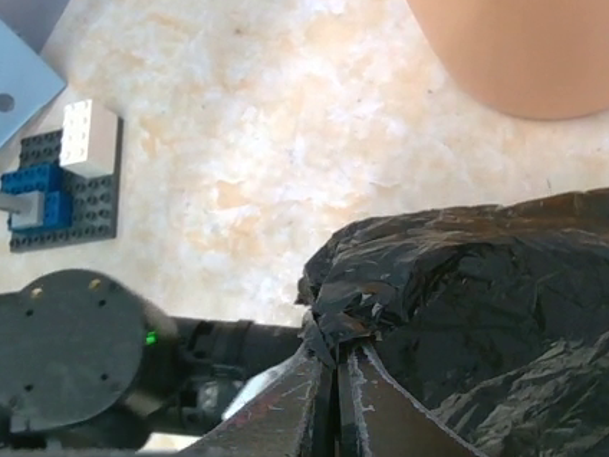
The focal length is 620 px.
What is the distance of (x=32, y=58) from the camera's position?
67.1 cm

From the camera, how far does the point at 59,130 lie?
68.6 centimetres

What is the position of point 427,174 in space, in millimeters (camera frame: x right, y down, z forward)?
(102, -44, 509)

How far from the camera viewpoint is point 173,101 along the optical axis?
0.639 metres

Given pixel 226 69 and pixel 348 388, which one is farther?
pixel 226 69

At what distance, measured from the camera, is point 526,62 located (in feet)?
1.262

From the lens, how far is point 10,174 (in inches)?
25.87

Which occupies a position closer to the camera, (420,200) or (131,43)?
(420,200)

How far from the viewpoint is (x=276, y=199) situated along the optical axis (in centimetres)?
56.1

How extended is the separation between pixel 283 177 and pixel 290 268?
0.275ft

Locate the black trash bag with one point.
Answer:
(606, 312)

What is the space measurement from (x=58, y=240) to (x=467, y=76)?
16.90 inches

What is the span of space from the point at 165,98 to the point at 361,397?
590mm

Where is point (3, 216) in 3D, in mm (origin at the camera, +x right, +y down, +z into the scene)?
(-322, -13, 693)

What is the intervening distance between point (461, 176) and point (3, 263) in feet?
1.587

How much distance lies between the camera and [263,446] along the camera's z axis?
76 mm

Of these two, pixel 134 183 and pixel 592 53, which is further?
pixel 134 183

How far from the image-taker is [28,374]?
0.227 meters
